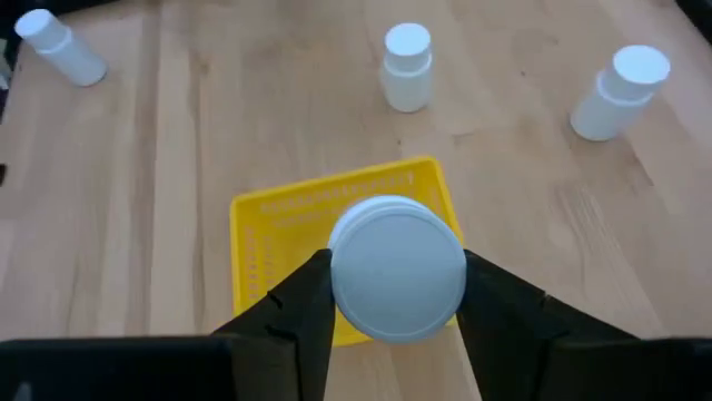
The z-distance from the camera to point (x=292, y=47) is 39cm.
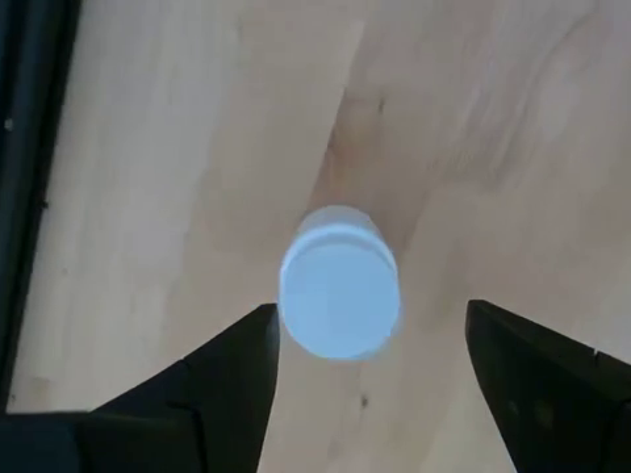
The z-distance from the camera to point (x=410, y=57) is 17cm.
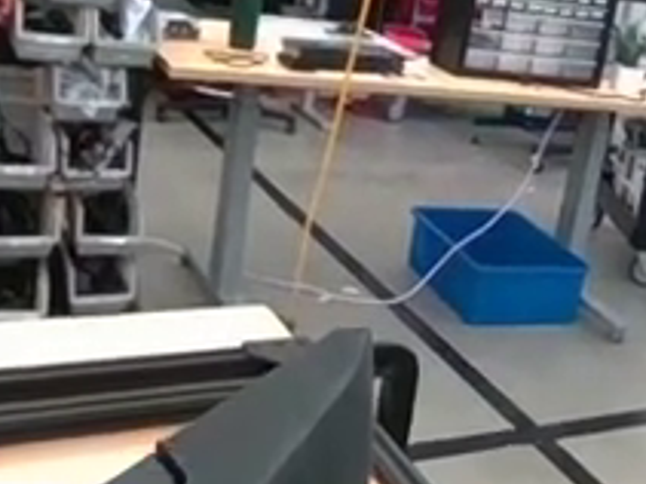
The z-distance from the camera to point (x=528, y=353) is 288cm.
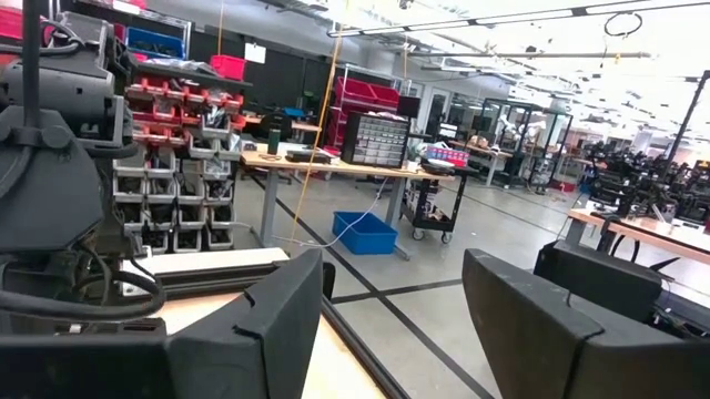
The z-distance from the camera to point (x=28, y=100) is 19cm.
